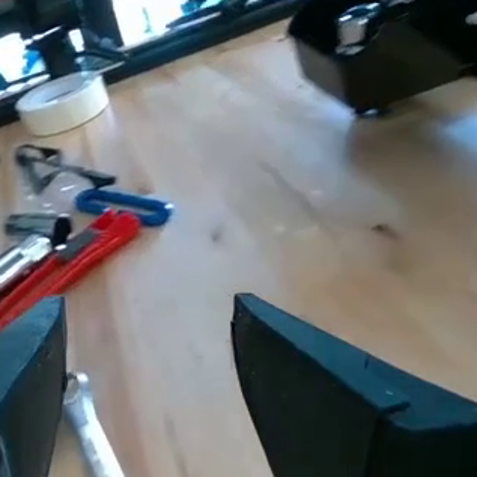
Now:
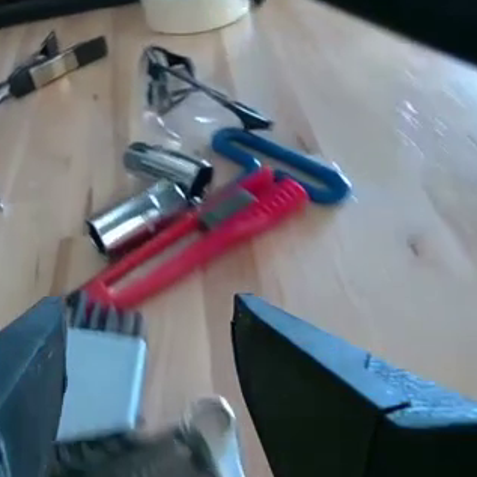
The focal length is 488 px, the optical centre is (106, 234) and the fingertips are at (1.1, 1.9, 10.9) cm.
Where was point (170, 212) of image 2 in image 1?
[39, 257]
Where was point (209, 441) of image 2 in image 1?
[68, 401]
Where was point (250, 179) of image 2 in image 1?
[99, 220]
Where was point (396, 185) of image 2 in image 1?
[205, 199]
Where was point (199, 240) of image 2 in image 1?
[61, 271]
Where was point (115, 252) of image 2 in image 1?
out of view
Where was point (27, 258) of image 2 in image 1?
out of view
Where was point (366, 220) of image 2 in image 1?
[183, 228]
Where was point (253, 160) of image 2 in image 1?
[105, 209]
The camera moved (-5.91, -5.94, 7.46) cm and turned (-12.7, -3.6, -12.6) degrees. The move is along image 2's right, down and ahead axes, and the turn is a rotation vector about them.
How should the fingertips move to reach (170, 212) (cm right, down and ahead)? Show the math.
Same point in image 1: (39, 257)
Lens distortion: small
Without the rotation = (39, 257) rotated by (12.7, 3.6, 12.6) degrees = (78, 137)
Shift in x = 78 - 170 = -92 px
Pixels from centre = 78 - 106 = -28 px
Depth = (focal length * move right - pixels from centre * move ahead) / shift = (488 * (-5.91) - (-28) * 7.46) / (-92) = (-2884.08 - (-208.88)) / (-92) = -2675.2 / (-92) = 29.1 cm
Right of the camera = (x - centre x) * depth / focal length = (170 - 106) * 29.1 / 488 = 3.8 cm
Down from the camera = (y - centre y) * depth / focal length = (212 - 234) * 29.1 / 488 = -1.3 cm
From the fingertips = (right, down, depth) - fingertips = (3.8, -1.3, 29.1) - (1.1, 1.9, 10.9) = (2.7, -3.2, 18.2) cm
Is that point where the fingertips would close? no
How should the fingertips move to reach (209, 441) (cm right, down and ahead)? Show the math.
Same point in image 1: (68, 401)
Lens distortion: small
Without the rotation = (68, 401) rotated by (12.7, 3.6, 12.6) degrees = (77, 279)
Shift in y = 279 - 441 = -162 px
Pixels from centre = 279 - 234 = 45 px
Depth = (focal length * move down - pixels from centre * move ahead) / shift = (488 * (-5.94) - 45 * 7.46) / (-162) = (-2898.72 - 335.7) / (-162) = -3234.42 / (-162) = 20.0 cm
Right of the camera = (x - centre x) * depth / focal length = (209 - 106) * 20.0 / 488 = 4.2 cm
Down from the camera = (y - centre y) * depth / focal length = (441 - 234) * 20.0 / 488 = 8.5 cm
From the fingertips = (right, down, depth) - fingertips = (4.2, 8.5, 20.0) - (1.1, 1.9, 10.9) = (3.1, 6.6, 9.1) cm
Is that point where the fingertips would close? no
